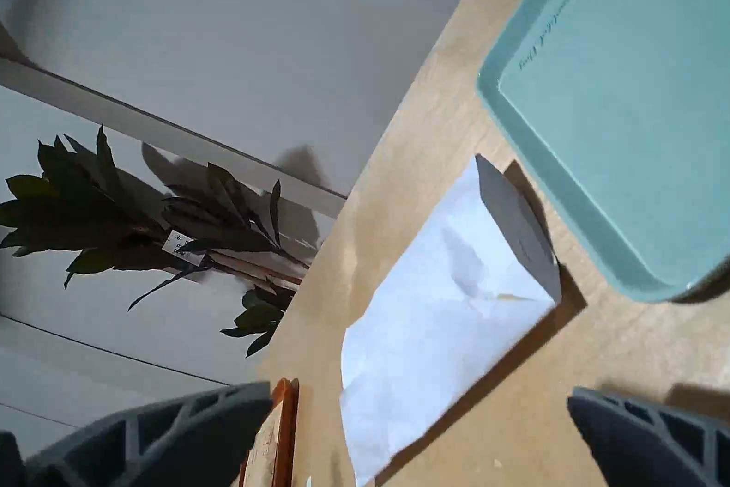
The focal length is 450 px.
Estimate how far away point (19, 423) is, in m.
1.872
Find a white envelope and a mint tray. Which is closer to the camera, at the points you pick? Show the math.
White envelope: pixel (441, 325), depth ≈ 20.4 cm
Mint tray: pixel (697, 95), depth ≈ 15.2 cm
Comparison: 15.2 < 20.4
Answer: mint tray
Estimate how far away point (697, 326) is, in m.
0.131
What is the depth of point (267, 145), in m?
1.623
